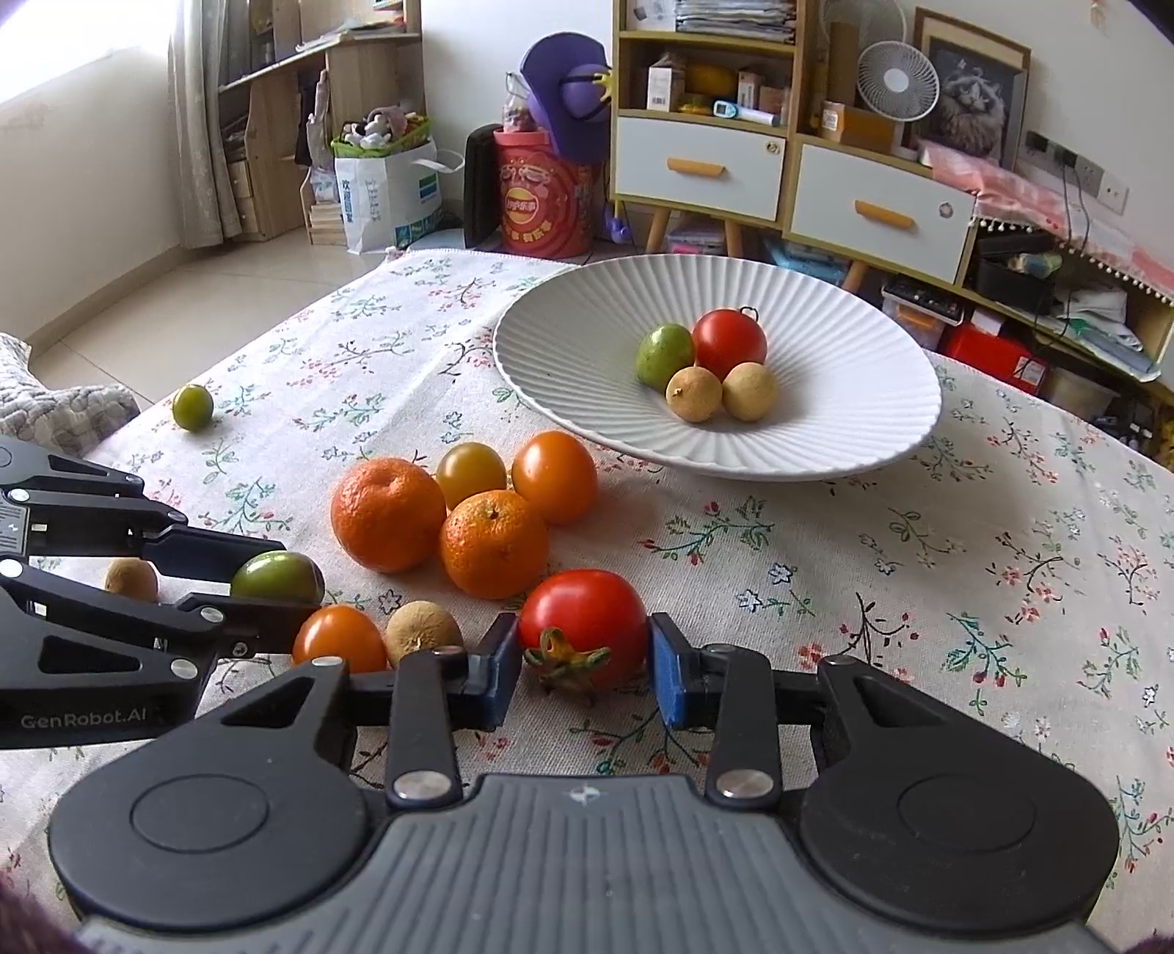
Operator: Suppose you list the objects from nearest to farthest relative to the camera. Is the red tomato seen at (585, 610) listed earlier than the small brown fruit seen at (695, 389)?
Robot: yes
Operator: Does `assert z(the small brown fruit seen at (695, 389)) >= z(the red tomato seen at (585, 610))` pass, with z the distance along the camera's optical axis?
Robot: yes
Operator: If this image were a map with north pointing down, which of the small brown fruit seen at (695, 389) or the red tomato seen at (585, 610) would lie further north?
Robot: the red tomato
